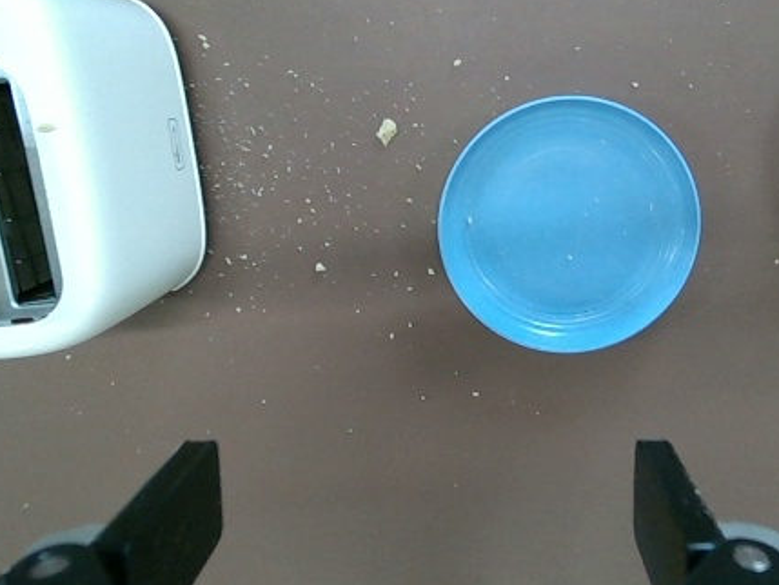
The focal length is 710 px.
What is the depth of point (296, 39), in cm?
53.4
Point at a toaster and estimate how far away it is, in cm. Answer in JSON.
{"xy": [51, 80], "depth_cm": 38.4}
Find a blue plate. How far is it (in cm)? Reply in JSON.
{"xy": [571, 218], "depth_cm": 54.7}
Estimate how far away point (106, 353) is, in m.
0.57
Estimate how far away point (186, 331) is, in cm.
57.1
